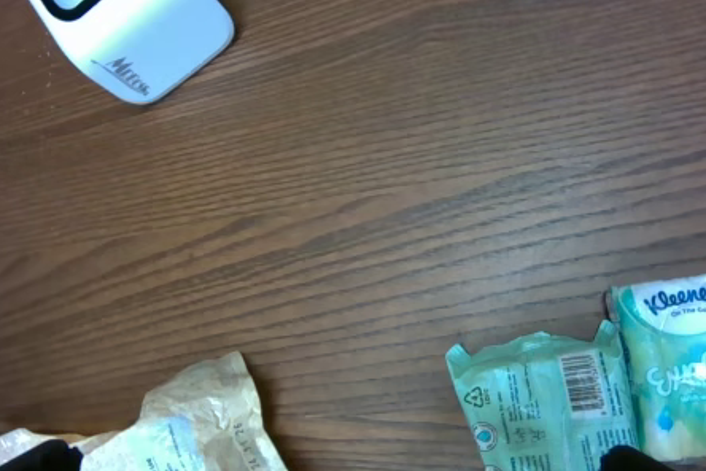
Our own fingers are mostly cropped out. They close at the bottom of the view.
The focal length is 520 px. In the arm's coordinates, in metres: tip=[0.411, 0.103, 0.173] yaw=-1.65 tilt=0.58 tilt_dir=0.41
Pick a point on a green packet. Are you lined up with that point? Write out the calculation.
Green packet: at (541, 385)
Where the gripper would land: (452, 378)
Error right in the image: about 0.040 m
Error up in the image: about -0.001 m
Image right, in the arm's axes = (cos(yaw), sin(yaw)) = (cos(-1.65), sin(-1.65)) = (-0.079, -0.997)
Image up, in the arm's axes = (-sin(yaw), cos(yaw)) = (0.997, -0.079)
Move = error right * image right + error up * image up = 0.040 * (-0.079, -0.997) + (-0.001) * (0.997, -0.079) = (-0.004, -0.040) m
Target = tip + move = (0.411, 0.103) + (-0.004, -0.040) = (0.407, 0.063) m
Length of the move = sqrt((-0.004)^2 + (-0.040)^2) = 0.040 m
Lined up (within 0.02 m)? 0.040 >= 0.02, so no
